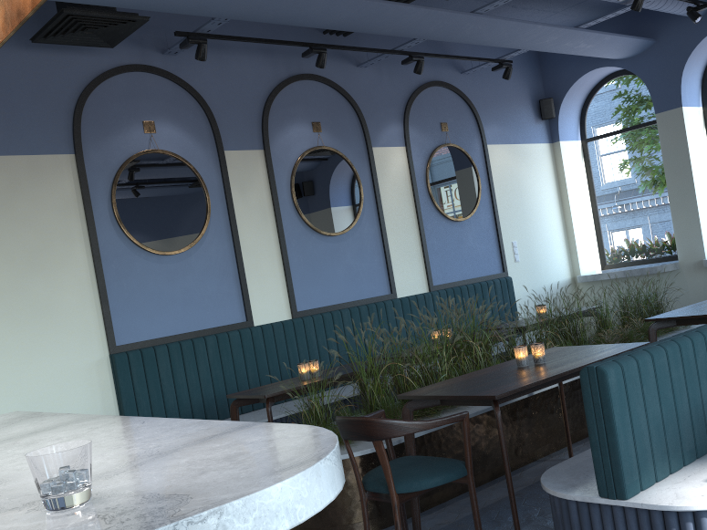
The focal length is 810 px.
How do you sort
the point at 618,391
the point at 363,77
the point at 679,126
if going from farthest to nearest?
1. the point at 679,126
2. the point at 363,77
3. the point at 618,391

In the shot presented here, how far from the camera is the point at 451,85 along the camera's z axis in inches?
354

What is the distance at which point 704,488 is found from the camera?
288 cm

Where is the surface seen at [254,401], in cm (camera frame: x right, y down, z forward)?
(-69, 95, 563)

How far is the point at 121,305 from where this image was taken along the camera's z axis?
625cm

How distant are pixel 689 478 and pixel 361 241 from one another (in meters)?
5.12

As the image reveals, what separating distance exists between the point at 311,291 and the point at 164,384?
171 centimetres

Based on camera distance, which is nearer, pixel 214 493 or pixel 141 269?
pixel 214 493

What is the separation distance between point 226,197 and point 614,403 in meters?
4.65

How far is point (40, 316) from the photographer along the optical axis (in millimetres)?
5847

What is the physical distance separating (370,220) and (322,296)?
100 cm

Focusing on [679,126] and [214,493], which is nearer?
[214,493]

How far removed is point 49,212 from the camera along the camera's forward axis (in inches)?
236

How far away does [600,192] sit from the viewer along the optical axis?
10.2 m

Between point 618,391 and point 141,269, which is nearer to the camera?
point 618,391

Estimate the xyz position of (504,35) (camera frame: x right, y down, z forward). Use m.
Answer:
(1.38, -2.11, 7.47)

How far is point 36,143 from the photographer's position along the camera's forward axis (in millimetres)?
5992

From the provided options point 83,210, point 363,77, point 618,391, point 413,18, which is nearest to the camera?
point 618,391

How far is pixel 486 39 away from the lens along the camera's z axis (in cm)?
748

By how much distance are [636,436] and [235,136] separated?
16.3ft

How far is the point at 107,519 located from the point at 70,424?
142 cm

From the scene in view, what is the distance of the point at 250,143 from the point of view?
720cm

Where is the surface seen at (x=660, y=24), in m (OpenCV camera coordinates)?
(3.37, -2.64, 8.92)
